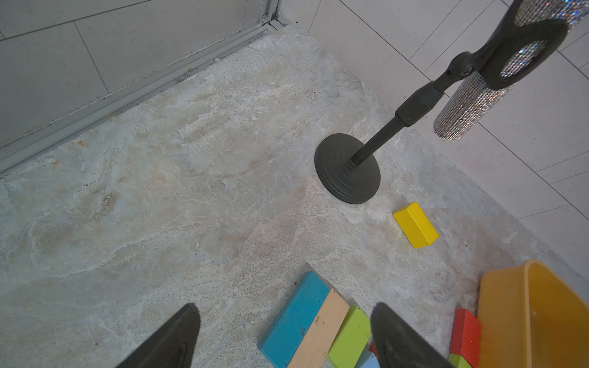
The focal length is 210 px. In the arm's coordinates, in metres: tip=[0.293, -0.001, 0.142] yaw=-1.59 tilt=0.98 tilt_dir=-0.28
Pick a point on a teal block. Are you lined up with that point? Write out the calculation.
Teal block: pixel (294, 322)
Where the gripper would land if it went straight down: (239, 305)
Offset right in the image ≈ 0.052 m
Offset up in the image ≈ -0.014 m
Image right, in the arm's axes = (cos(yaw), sin(yaw)) = (cos(-1.59), sin(-1.59)) = (-0.019, -1.000)
Image up, in the arm's axes = (-sin(yaw), cos(yaw)) = (1.000, -0.019)
Move = offset right * image right + offset up * image up = 0.052 * (-0.019, -1.000) + (-0.014) * (1.000, -0.019) = (-0.015, -0.052) m
New position = tip + move = (0.293, -0.001) + (-0.015, -0.052) = (0.278, -0.053) m
Distance to move = sqrt((-0.015)^2 + (-0.052)^2) = 0.054 m
Lined up (within 0.02 m)? 0.054 >= 0.02, so no
